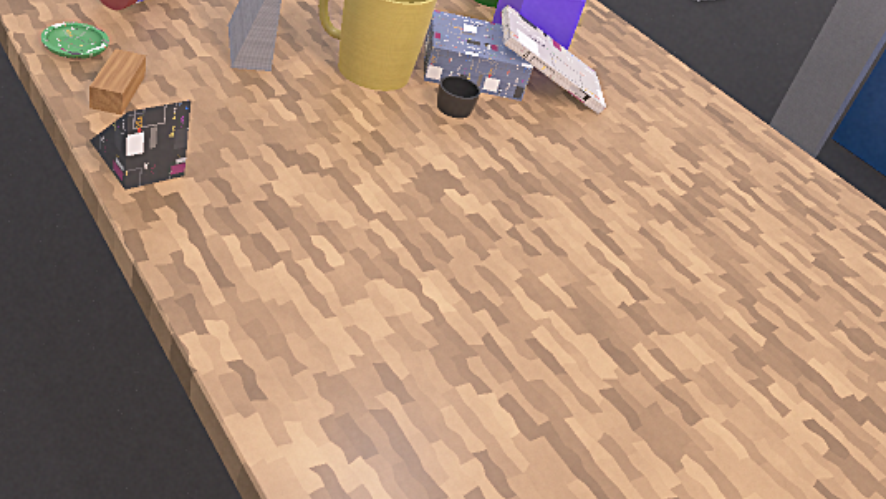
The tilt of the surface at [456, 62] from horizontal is 89°.
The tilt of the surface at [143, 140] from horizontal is 90°.
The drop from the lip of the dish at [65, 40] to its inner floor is 0.3 inches.
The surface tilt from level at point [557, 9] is 90°.
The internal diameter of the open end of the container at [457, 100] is 1.5 inches.
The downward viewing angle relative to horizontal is 39°.
